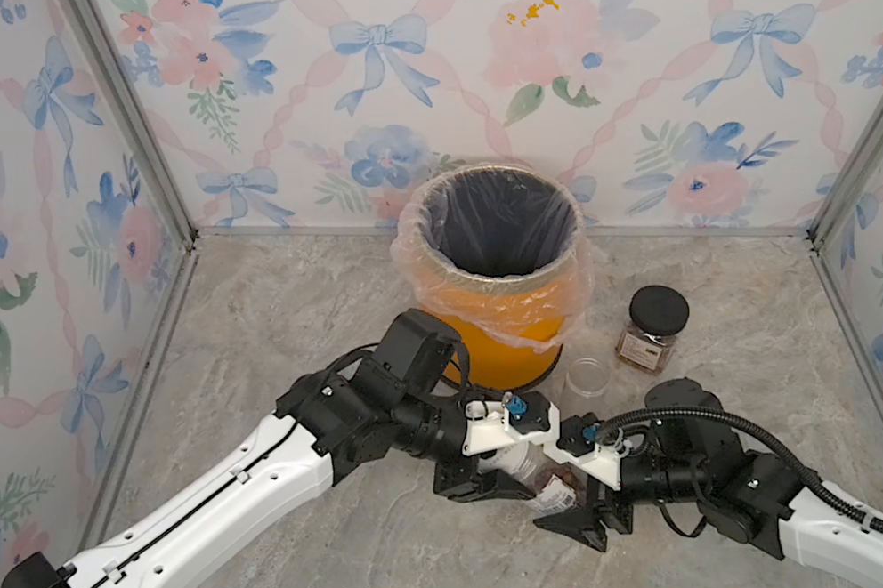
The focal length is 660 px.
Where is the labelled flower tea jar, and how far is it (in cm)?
(659, 310), 99.2 cm
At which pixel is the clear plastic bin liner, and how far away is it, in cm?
(472, 243), 102.9 cm
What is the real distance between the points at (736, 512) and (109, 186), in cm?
97.6
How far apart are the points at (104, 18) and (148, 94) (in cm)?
12.4
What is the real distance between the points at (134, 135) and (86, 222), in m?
0.181
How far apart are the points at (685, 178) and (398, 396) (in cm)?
82.2
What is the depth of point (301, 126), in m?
1.096
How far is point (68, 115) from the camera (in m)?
0.921
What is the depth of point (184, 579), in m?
0.441
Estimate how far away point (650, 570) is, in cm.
85.9
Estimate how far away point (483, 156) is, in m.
1.139
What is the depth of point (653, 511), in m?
0.904
